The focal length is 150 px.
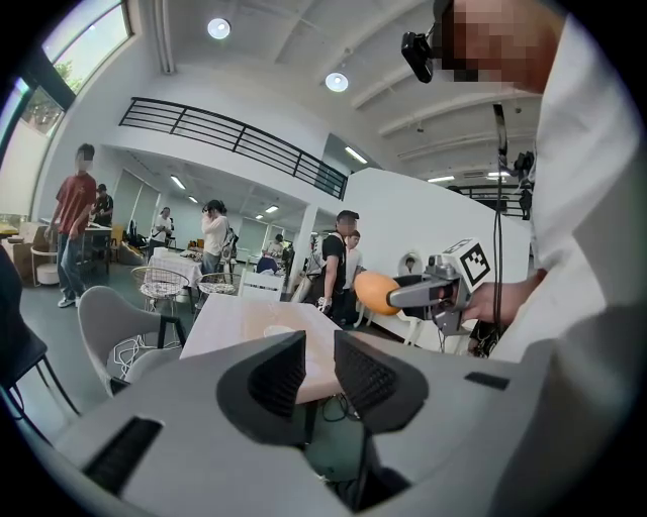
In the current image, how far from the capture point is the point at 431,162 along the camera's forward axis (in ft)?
16.522

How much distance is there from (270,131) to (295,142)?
0.716 meters

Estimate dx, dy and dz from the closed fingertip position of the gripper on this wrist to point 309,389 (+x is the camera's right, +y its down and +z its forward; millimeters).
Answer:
(-46, 331, 250)

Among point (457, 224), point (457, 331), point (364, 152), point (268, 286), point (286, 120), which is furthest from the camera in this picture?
point (364, 152)

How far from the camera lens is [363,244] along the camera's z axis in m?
3.356

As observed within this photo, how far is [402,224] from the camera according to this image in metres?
2.710

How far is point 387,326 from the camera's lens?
2.550 meters

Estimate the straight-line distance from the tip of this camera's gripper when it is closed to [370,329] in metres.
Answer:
2.955

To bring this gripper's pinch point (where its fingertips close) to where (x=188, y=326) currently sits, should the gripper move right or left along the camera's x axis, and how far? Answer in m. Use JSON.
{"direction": "left", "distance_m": 1.725}

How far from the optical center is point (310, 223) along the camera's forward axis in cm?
390.4

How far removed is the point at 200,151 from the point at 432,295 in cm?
404.9

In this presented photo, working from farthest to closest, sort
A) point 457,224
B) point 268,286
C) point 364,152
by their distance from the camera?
point 364,152 → point 457,224 → point 268,286

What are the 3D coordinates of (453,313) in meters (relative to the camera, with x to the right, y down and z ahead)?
(0.208, 0.090, 0.191)

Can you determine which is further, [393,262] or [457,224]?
[393,262]

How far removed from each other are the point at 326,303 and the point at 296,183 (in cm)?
315.9

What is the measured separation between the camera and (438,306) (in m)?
0.210

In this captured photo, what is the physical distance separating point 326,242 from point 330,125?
456.4cm

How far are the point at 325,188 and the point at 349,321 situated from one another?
11.946 ft

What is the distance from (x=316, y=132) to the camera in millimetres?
3693

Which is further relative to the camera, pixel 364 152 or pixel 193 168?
pixel 364 152

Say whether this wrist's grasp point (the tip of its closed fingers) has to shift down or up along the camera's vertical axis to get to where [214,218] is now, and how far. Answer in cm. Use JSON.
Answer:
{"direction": "up", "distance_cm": 58.4}

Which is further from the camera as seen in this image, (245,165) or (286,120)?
(286,120)

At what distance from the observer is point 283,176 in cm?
327.7

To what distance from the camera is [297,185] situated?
137.75 inches

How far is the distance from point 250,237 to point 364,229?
5410 mm

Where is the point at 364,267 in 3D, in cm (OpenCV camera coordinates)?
(89.8, 20.5, 321.2)

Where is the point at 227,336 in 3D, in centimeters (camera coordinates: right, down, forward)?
(-34.8, 29.2, 46.9)
